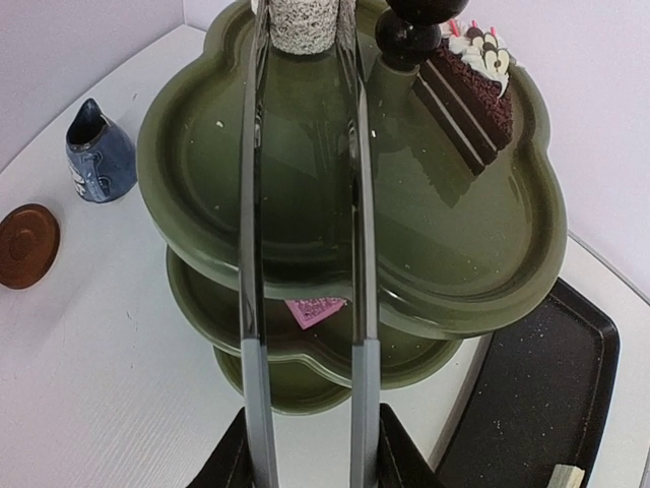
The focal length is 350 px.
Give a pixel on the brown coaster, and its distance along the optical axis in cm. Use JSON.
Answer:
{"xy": [28, 244], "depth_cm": 31.8}

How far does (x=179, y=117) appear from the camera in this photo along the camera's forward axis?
0.12 metres

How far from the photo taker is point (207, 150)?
12.7cm

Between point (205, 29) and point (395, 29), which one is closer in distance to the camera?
point (395, 29)

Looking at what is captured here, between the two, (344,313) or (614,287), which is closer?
(344,313)

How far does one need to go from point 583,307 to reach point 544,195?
0.40m

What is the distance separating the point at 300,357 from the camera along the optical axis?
20.2cm

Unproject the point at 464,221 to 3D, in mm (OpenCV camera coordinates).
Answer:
(59, -9, 132)

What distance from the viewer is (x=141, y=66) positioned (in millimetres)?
471

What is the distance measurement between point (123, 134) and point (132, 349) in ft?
0.79

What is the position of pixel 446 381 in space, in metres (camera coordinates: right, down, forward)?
(0.140, 0.150, 0.344)

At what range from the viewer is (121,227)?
1.172ft

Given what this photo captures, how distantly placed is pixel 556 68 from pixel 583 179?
0.17 metres

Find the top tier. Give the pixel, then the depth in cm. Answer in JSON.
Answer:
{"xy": [488, 225], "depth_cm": 13.2}

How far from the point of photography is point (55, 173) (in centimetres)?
37.1

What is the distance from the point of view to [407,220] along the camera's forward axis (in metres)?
0.13

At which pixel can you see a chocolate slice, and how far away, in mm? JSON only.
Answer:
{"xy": [471, 86], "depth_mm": 124}

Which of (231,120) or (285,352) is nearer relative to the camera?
(231,120)

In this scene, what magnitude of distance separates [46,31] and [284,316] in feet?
1.60

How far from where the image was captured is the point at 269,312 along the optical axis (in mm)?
219
